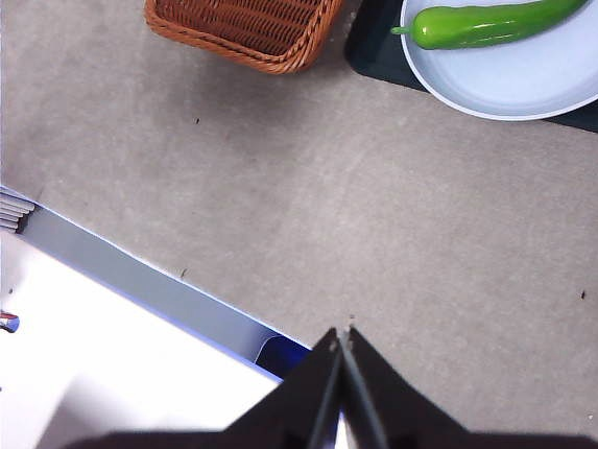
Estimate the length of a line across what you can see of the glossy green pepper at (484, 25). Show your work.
Physical size ~ 13.5 cm
Endpoints: (391, 30), (562, 21)
Apparent size = sqrt((562 - 391)**2 + (30 - 21)**2) = 171 px
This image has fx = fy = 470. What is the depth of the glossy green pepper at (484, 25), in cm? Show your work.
Depth = focal length * physical size / apparent size = 470 * 13.5 / 171 = 37.1 cm
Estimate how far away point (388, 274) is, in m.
0.392
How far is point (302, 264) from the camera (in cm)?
41.9
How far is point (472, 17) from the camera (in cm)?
36.9
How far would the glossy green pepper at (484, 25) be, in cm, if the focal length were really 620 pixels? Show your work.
Depth = focal length * physical size / apparent size = 620 * 13.5 / 171 = 48.9 cm
